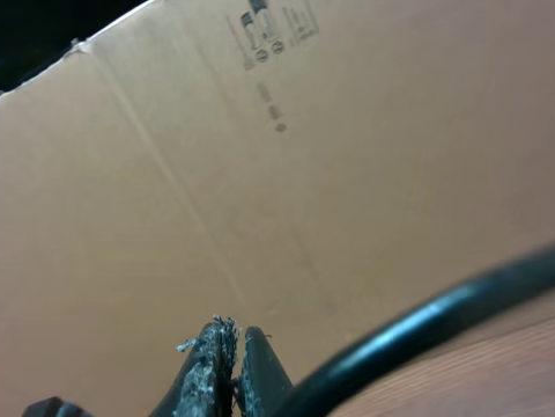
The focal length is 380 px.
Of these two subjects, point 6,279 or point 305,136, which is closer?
point 305,136

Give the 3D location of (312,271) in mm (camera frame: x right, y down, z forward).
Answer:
(60, 109, 663)

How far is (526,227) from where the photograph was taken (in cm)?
63.8

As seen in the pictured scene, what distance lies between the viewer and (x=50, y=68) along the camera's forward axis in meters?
0.510

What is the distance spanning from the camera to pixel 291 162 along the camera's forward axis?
0.580 m

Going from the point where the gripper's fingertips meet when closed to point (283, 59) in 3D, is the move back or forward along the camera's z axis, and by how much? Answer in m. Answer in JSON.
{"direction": "forward", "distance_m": 0.423}

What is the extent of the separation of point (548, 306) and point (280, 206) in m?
0.508

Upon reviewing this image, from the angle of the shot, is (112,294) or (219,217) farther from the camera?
(112,294)

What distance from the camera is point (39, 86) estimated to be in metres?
0.520

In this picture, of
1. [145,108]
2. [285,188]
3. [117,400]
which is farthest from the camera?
[117,400]

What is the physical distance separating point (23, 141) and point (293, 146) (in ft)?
1.395

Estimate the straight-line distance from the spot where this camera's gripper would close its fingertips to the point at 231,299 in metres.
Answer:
0.608

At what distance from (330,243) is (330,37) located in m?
0.317

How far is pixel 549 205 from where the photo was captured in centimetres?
62.4

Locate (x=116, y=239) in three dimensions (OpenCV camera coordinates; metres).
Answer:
(-0.282, 0.053, 0.631)

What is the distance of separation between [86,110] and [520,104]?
0.627 meters

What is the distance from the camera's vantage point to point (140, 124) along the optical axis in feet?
1.800

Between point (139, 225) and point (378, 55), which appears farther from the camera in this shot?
point (139, 225)

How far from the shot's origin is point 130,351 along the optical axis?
28.91 inches

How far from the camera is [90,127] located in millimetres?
549

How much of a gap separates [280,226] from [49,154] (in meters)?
0.391

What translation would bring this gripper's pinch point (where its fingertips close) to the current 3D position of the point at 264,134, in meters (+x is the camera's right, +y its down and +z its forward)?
(-0.012, -0.144, 0.467)

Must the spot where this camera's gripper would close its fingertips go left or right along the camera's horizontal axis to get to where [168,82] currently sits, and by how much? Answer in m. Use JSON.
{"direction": "left", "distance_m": 0.148}

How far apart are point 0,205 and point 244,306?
0.465 m

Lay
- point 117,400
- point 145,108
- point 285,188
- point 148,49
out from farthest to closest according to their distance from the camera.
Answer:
point 117,400
point 285,188
point 145,108
point 148,49

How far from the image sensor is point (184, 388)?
63 millimetres

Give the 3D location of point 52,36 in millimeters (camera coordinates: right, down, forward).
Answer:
(-793, -607, 1242)
